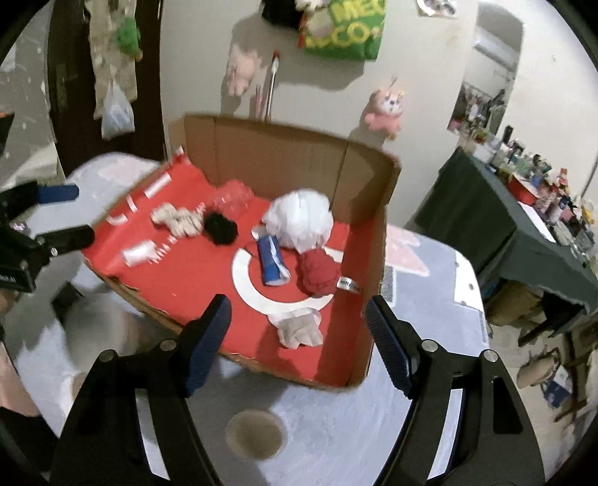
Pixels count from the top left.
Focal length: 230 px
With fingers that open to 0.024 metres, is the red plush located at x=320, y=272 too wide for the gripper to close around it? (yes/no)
yes
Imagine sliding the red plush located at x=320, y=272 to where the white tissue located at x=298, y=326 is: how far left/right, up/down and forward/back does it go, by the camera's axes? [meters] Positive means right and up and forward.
(-0.026, -0.050, -0.037)
